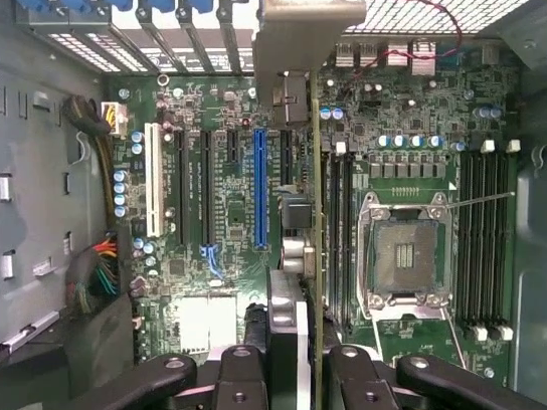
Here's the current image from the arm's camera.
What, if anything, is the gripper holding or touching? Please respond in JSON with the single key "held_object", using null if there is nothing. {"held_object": "circuit board card seen edge-on"}
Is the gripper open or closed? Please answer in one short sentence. The gripper is closed around an object.
distance camera the open processor socket at [405, 253]
Report lengths in mm. Format: JSON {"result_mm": 319}
Where along the depth axis is point [386, 35], counting from the camera, in mm? Format: JSON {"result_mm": 273}
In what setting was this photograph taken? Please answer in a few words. Inside an open computer case
